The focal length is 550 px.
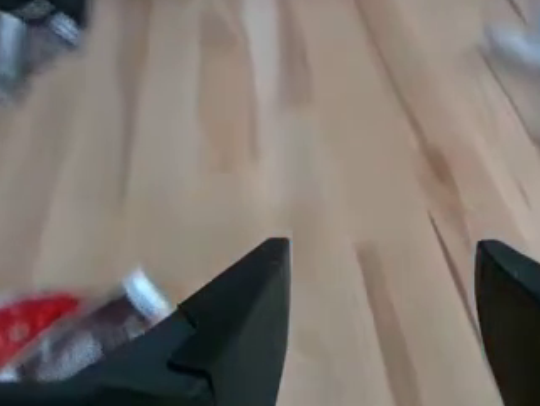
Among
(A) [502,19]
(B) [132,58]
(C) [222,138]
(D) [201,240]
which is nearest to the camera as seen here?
(D) [201,240]

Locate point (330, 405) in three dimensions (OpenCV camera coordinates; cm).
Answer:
(2.7, 8.7, 23.8)

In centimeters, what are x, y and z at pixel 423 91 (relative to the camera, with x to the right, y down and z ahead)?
(10.7, -7.7, 36.9)

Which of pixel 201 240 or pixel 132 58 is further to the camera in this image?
pixel 132 58

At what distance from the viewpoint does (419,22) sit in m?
0.428

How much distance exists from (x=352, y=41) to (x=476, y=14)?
0.106m

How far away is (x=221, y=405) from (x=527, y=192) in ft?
0.902

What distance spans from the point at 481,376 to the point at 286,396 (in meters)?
0.085

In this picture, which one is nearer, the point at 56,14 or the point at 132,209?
the point at 56,14

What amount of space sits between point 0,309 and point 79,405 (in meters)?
0.277

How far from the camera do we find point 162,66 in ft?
1.476

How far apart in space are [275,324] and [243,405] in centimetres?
1.9

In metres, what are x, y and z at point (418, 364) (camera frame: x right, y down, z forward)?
(0.066, 0.072, 0.241)

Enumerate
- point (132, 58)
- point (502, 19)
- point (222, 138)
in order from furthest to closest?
1. point (132, 58)
2. point (502, 19)
3. point (222, 138)

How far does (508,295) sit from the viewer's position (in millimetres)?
86

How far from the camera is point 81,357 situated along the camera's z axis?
10.67 inches

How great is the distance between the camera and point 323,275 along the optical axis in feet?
0.929

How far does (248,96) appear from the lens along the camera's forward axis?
0.400 metres

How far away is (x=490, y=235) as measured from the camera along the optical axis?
10.94 inches

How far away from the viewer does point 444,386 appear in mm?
231

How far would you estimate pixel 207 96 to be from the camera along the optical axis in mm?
409

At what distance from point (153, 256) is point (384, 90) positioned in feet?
0.625

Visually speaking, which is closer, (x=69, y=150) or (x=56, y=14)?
(x=56, y=14)
